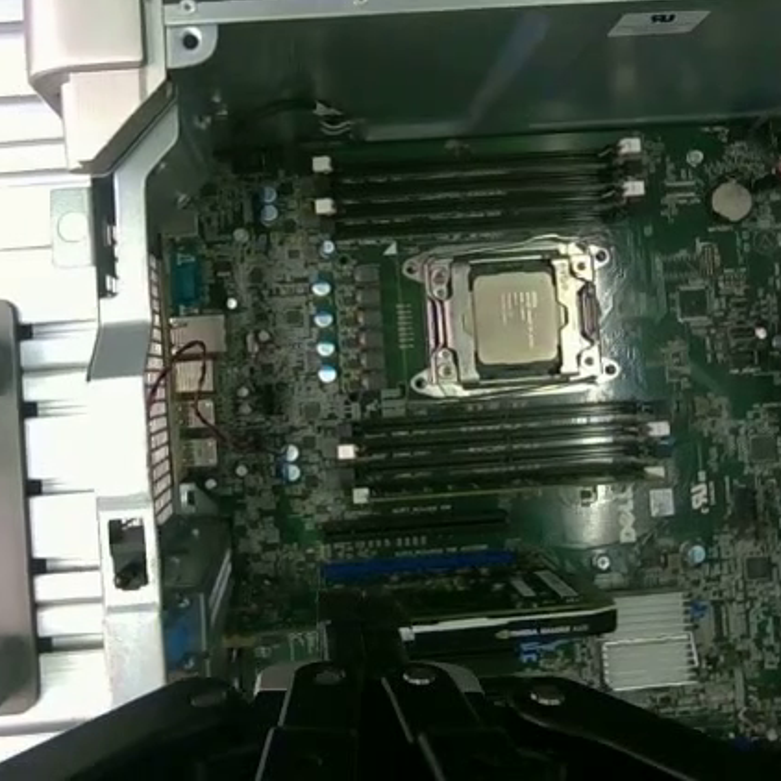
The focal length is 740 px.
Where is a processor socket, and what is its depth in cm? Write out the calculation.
Location: (511, 308)
Opposite edges: (428, 324), (598, 310)
Size in pixels = sqrt((598 - 428)**2 + (324 - 310)**2) = 171 px
Real size ~ 8.3 cm
Distance = focal length * real size / size in pixels = 740 * 8.3 / 171 = 35.9 cm
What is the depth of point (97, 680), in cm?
36.8
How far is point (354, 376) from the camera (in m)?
0.357
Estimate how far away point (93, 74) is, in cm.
21.1
